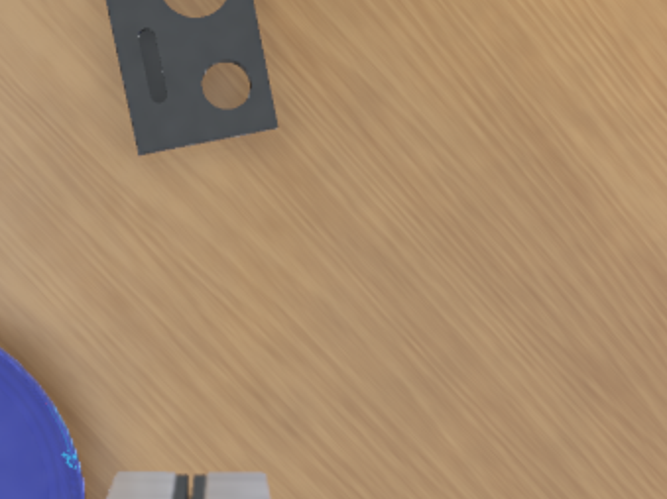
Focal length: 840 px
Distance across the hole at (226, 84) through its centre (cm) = 2
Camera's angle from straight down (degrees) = 11
